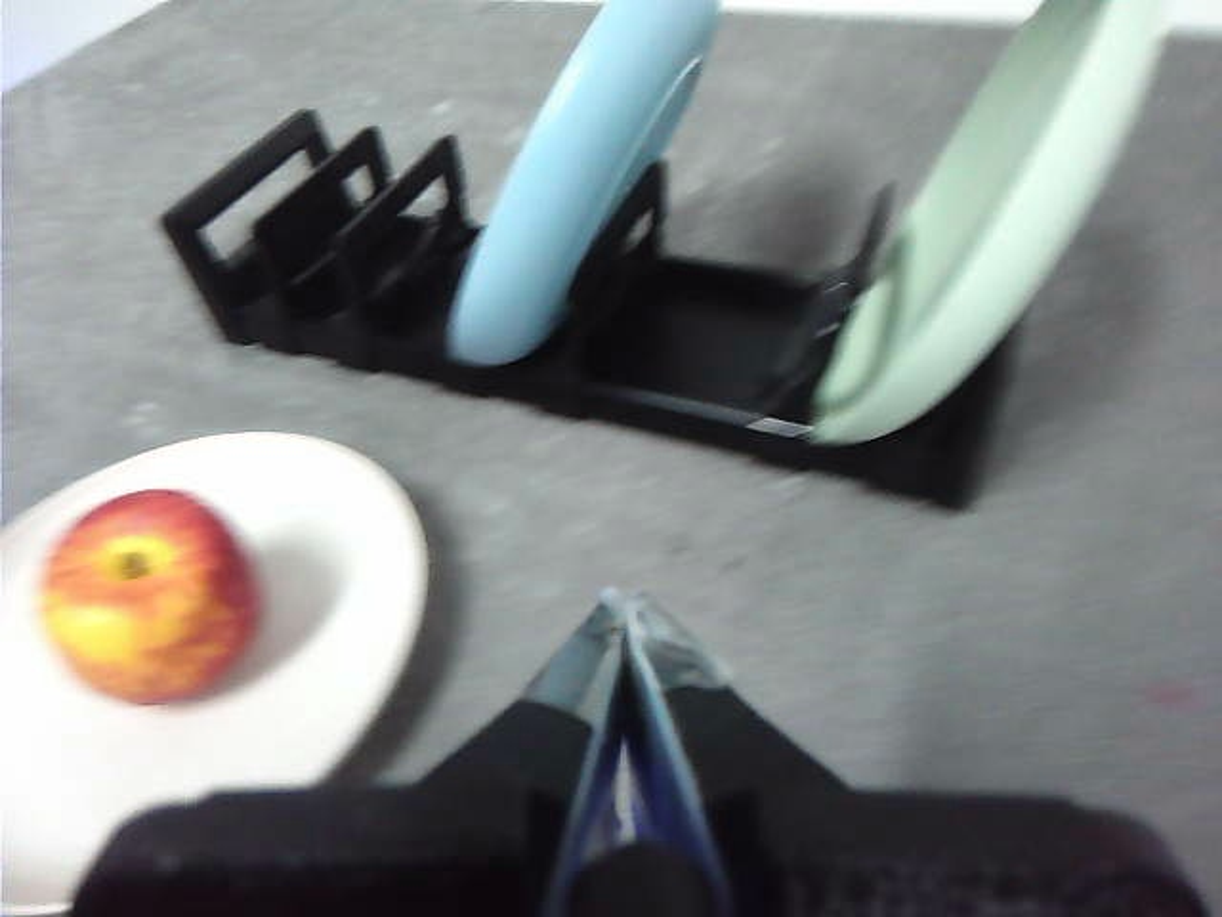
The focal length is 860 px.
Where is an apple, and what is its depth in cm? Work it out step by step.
Location: (146, 593)
Edge pixels: (85, 516), (214, 684)
Size in pixels = sqrt((214 - 85)^2 + (684 - 516)^2) = 212 px
True size ≈ 7.4 cm
Depth = focal length * true size / size in pixels = 860 * 7.4 / 212 = 30.0 cm
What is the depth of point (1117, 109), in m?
0.236
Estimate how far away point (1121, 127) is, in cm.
24.1
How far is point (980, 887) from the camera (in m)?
0.054
